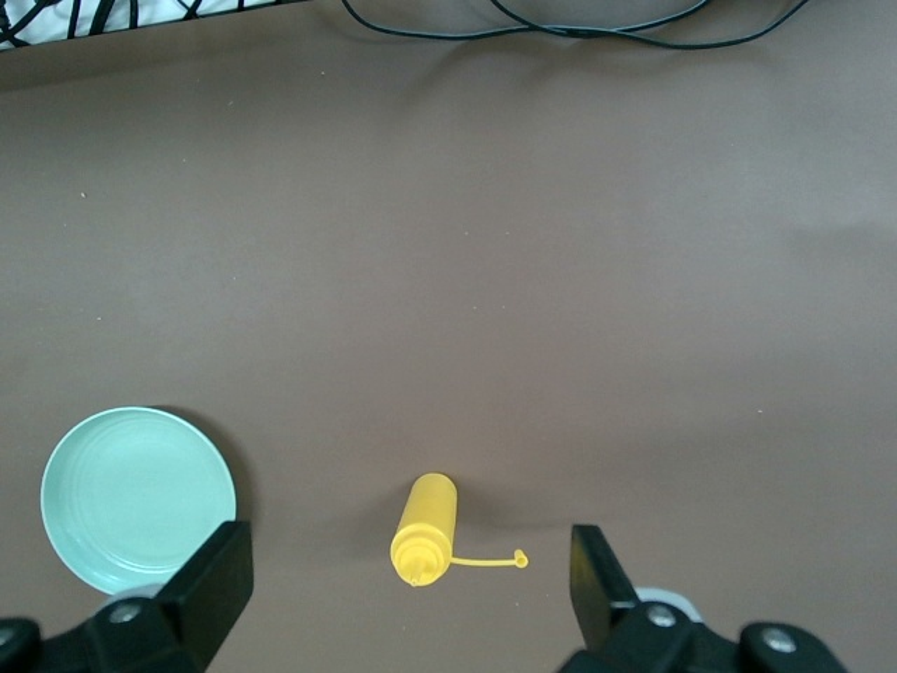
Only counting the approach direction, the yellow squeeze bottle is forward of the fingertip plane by 23.1 cm.
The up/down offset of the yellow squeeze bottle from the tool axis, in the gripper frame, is 13.3 cm down.
